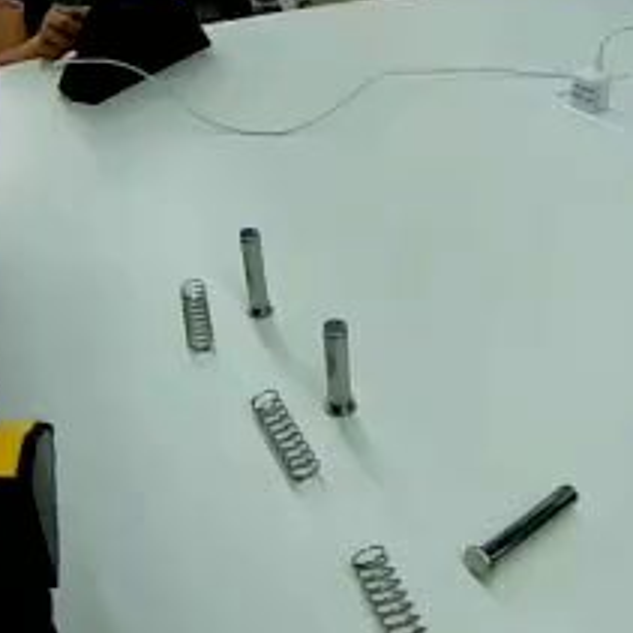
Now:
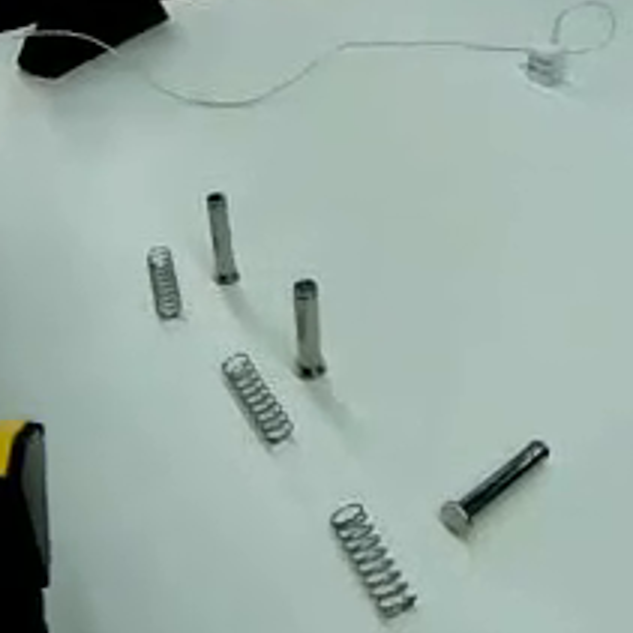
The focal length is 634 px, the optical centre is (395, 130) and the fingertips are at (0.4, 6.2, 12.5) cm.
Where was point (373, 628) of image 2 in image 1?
out of view
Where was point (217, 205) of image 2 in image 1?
[251, 240]
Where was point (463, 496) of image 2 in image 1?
[487, 541]
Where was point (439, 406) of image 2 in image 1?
[467, 446]
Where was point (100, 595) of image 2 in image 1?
[124, 615]
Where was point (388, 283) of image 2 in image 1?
[420, 315]
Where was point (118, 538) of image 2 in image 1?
[145, 563]
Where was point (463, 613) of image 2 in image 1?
out of view
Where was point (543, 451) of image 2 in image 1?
[571, 496]
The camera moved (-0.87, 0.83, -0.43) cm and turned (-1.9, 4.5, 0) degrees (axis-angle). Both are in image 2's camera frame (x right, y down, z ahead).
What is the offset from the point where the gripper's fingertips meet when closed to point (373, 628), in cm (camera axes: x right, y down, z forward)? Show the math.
Match in image 1: out of view, so can't triangulate
Depth ≈ 18.6 cm
Right of the camera ≈ -0.8 cm
Down from the camera ≈ 19.0 cm
Offset = (right, down, depth) - fingertips = (-0.8, 19.0, 18.6) - (0.4, 6.2, 12.5) = (-1.2, 12.8, 6.1) cm
Would the fingertips close on that exact spot? no
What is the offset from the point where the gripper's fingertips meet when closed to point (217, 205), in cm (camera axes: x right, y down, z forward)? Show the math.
Match in image 1: (251, 240)
Lens distortion: too large to triangulate
Depth ≈ 34.5 cm
Right of the camera ≈ -10.0 cm
Down from the camera ≈ 4.2 cm
Offset = (right, down, depth) - fingertips = (-10.0, 4.2, 34.5) - (0.4, 6.2, 12.5) = (-10.4, -2.0, 22.0) cm
Would the fingertips close on that exact spot? no
